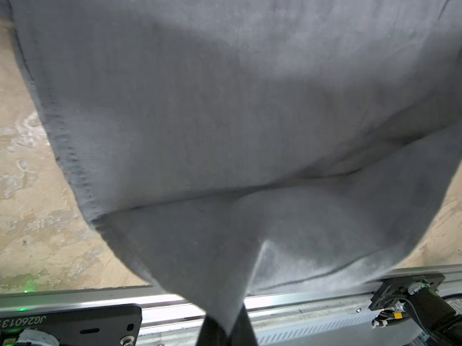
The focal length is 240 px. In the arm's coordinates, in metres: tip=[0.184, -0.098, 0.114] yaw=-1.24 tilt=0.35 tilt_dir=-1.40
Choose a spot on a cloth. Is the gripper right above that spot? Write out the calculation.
Cloth: at (267, 106)
Going straight down, the gripper lands at: (180, 189)
Error right in the image ≈ 0.063 m
Error up in the image ≈ 0.046 m
Image right, in the arm's axes = (cos(yaw), sin(yaw)) = (cos(-1.24), sin(-1.24)) = (0.325, -0.946)
Image up, in the arm's axes = (-sin(yaw), cos(yaw)) = (0.946, 0.325)
Move = error right * image right + error up * image up = 0.063 * (0.325, -0.946) + 0.046 * (0.946, 0.325) = (0.064, -0.045) m
Target = tip + move = (0.184, -0.098) + (0.064, -0.045) = (0.248, -0.143) m
Distance to move = sqrt(0.064^2 + (-0.045)^2) = 0.078 m
Lined up (within 0.02 m)? 0.078 >= 0.02, so no
